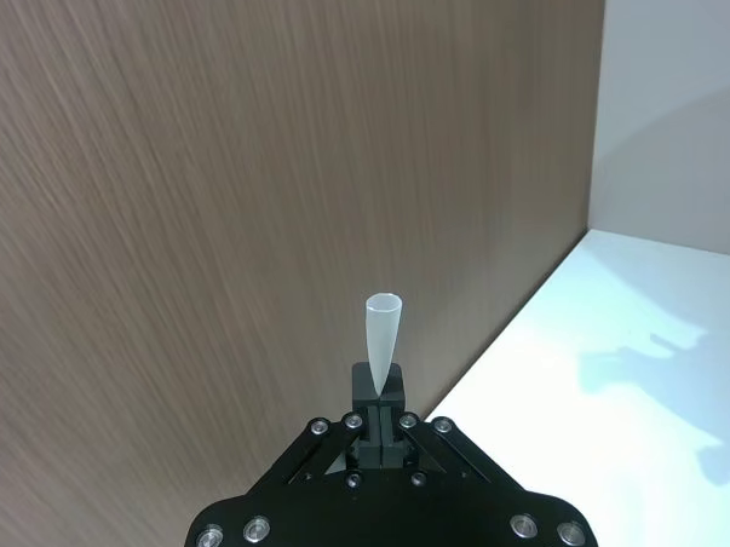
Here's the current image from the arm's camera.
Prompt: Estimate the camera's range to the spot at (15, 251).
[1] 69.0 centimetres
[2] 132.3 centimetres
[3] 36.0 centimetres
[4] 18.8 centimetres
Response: [4] 18.8 centimetres

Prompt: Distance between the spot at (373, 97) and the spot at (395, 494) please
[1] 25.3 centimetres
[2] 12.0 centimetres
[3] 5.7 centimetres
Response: [1] 25.3 centimetres

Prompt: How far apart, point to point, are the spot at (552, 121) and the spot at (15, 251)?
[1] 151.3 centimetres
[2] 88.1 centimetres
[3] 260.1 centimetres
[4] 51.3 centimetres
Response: [4] 51.3 centimetres

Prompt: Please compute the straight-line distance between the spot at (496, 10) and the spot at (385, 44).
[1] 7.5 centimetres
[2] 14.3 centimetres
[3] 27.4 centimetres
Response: [2] 14.3 centimetres

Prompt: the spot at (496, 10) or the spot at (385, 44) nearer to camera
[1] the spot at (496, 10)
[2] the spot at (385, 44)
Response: [2] the spot at (385, 44)

